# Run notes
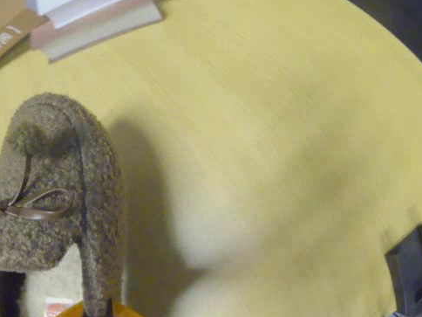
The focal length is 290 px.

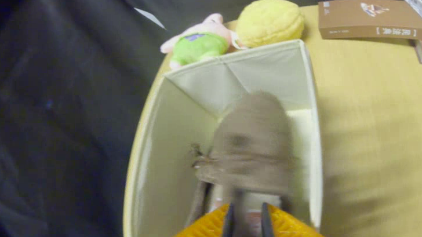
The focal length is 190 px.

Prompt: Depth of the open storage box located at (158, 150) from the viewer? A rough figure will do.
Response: 0.24 meters

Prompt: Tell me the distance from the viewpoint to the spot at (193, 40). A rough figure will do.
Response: 0.43 meters

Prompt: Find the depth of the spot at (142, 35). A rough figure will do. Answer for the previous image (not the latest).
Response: 0.33 meters

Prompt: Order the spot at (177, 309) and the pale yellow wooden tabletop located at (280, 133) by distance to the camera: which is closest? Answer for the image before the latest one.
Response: The spot at (177, 309)

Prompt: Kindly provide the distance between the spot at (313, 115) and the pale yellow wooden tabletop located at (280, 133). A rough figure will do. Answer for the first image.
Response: 0.05 meters

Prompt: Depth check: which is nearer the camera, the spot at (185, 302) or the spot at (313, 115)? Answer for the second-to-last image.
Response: The spot at (185, 302)

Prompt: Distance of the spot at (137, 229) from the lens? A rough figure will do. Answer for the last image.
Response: 0.18 meters

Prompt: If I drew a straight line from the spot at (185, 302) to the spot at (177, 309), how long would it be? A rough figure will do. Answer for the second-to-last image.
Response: 0.01 meters

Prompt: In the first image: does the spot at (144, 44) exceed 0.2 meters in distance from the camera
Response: Yep

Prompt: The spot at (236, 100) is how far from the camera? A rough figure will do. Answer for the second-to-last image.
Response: 0.29 meters

